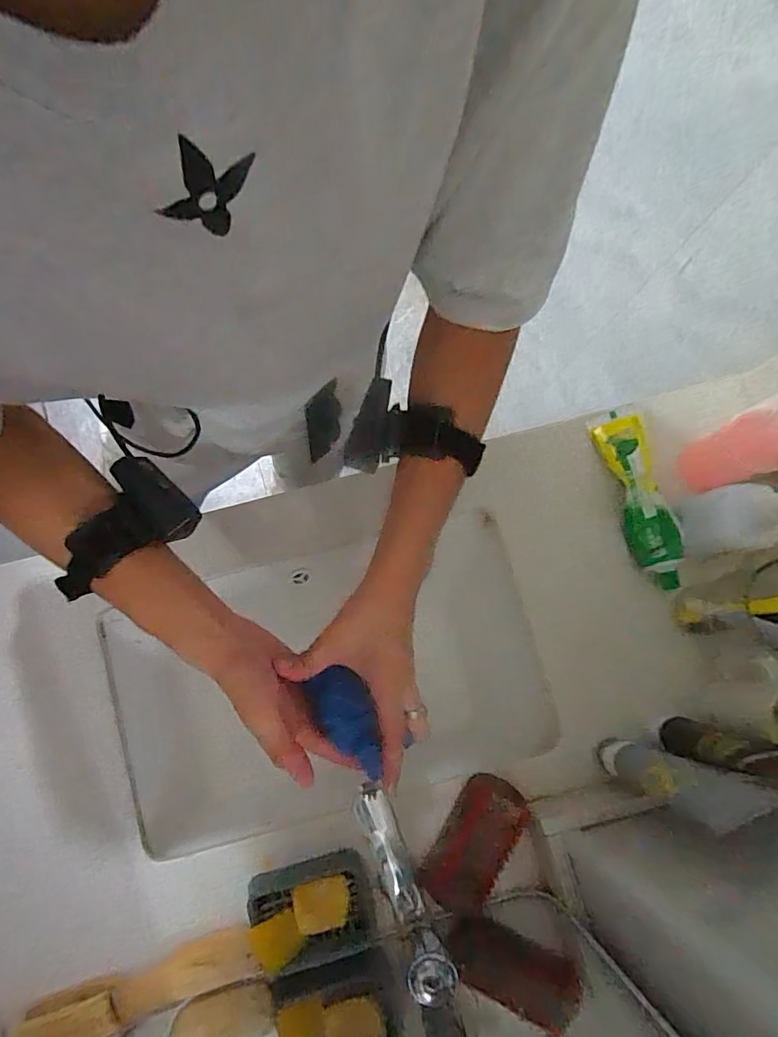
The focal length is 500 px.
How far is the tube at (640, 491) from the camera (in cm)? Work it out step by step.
Edge pixels: (612, 416), (671, 591)
Physical size across the line of sight ≈ 19.9 cm
Size in the image = √((671 - 612)² + (591 - 416)²) = 185 px
Depth = focal length · physical size / size in the image = 500 · 19.9 / 185 = 53.8 cm
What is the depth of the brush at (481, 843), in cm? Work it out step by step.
Edge pixels: (508, 782), (439, 906)
Physical size across the line of sight ≈ 14.5 cm
Size in the image = √((508 - 439)² + (906 - 782)²) = 142 px
Depth = focal length · physical size / size in the image = 500 · 14.5 / 142 = 51.1 cm
